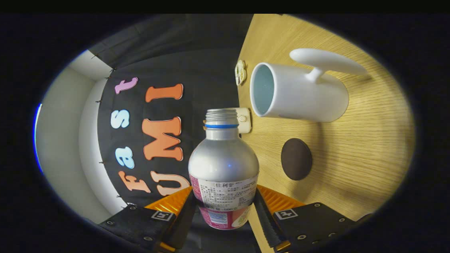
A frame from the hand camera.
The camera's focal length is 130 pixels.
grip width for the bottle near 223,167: 0.061m
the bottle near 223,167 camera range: 0.094m
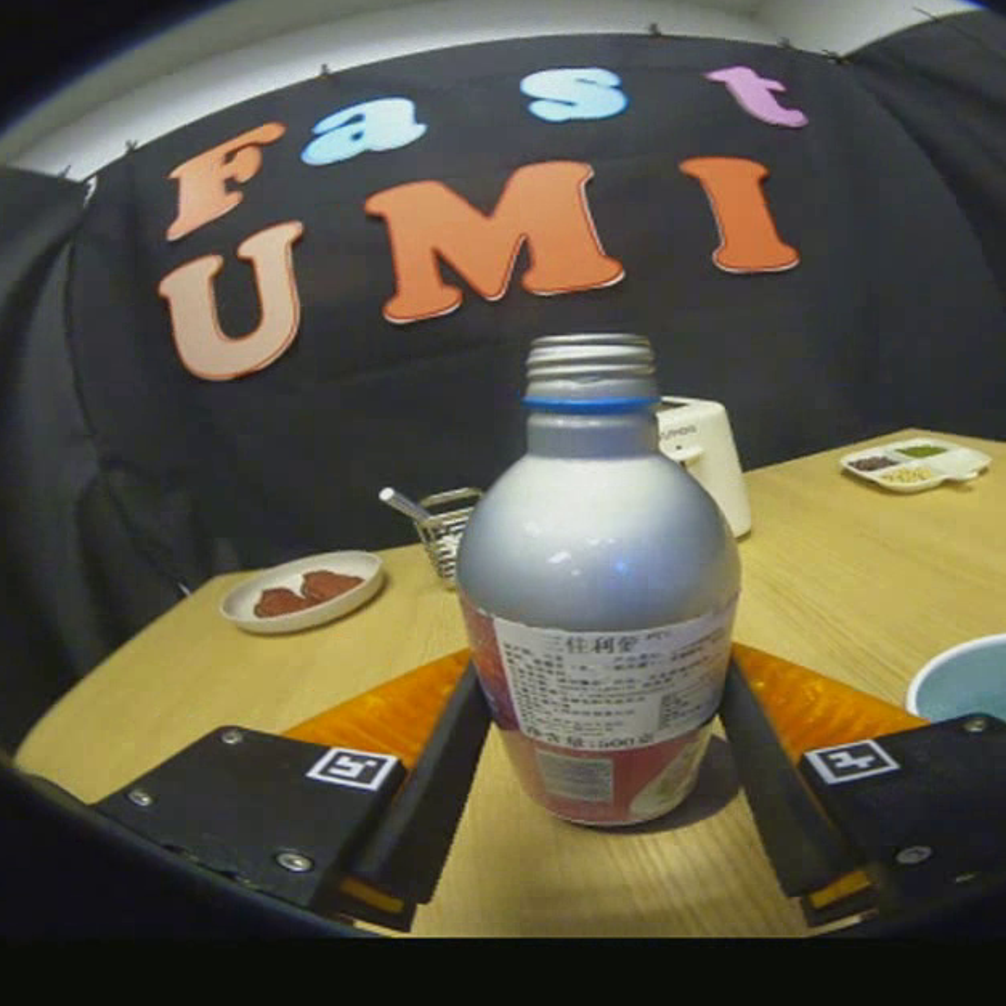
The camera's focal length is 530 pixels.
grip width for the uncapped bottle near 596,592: 0.060m
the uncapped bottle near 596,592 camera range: 0.094m
